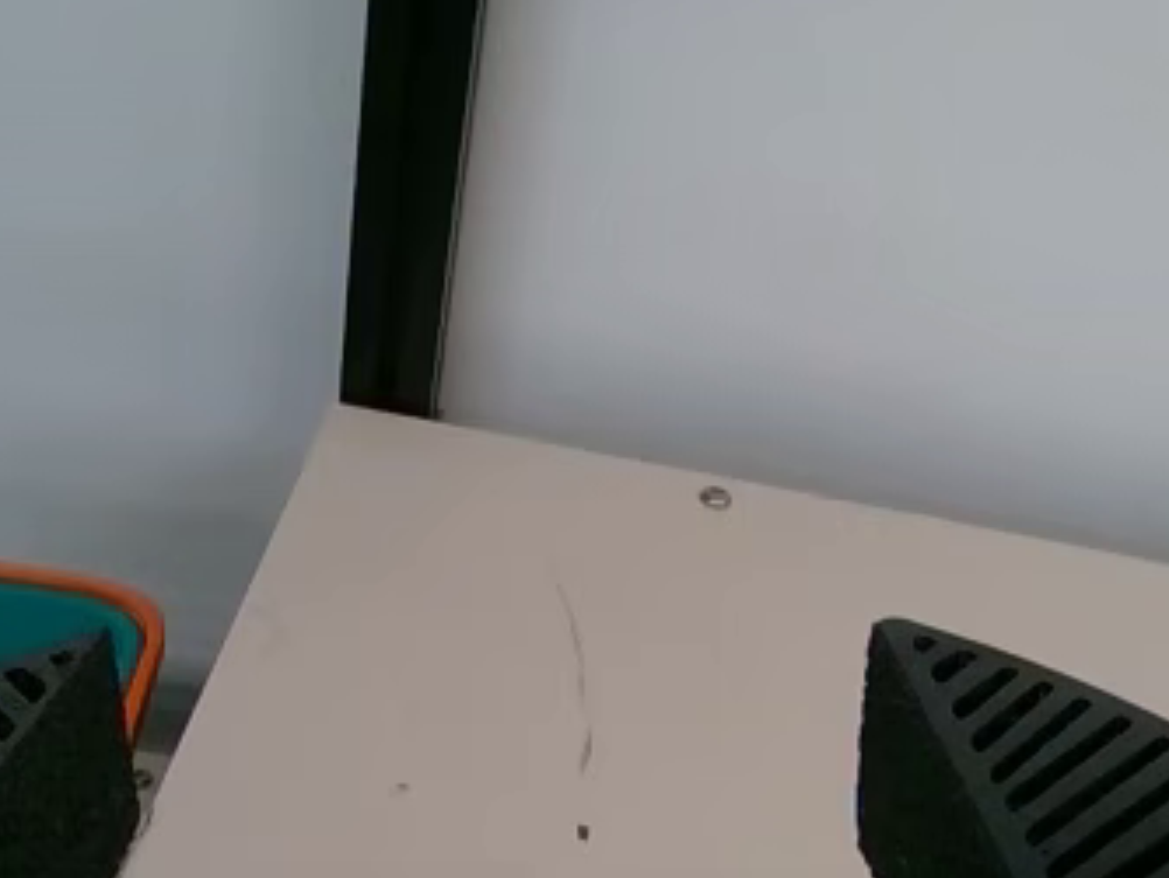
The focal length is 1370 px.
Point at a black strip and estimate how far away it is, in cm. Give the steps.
Position in the image: (386, 267)
Opposite edges: (362, 112), (466, 123)
Span in pixels = sqrt((466 - 362)**2 + (123 - 112)**2) = 105 px
Real span ~ 4.0 cm
Depth = focal length * real span / span in pixels = 1370 * 4.0 / 105 = 52.2 cm
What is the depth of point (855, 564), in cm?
57.0
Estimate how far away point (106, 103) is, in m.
0.570
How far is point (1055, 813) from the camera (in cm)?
10.1
